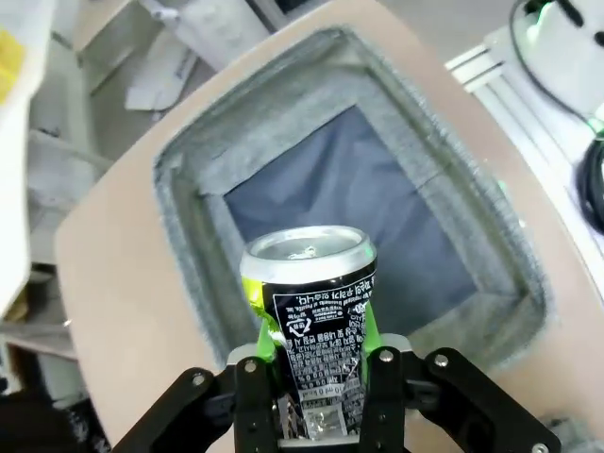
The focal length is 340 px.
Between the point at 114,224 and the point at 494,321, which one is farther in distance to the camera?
the point at 114,224

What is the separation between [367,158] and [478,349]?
7.38 inches

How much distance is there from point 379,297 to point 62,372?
1.800m

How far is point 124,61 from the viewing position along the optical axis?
192.9 cm

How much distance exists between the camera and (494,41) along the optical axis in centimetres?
39.5

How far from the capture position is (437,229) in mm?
268

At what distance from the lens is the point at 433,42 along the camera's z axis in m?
1.196

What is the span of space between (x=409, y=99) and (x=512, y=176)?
120 mm

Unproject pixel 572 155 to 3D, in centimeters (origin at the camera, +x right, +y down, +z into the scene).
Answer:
(35.8, -10.2, 34.4)

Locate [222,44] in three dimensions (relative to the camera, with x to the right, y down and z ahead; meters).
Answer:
(-0.360, -0.840, 1.350)

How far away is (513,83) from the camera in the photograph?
0.385 m

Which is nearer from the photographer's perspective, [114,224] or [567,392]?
[567,392]

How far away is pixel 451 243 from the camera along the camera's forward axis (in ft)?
0.860

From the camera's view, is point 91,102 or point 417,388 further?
point 91,102

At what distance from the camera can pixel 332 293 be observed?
0.107 meters

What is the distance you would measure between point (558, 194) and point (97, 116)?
7.932 ft

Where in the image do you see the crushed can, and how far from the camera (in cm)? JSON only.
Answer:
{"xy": [311, 284], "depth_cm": 10.6}

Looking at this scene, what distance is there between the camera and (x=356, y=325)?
11.2 centimetres
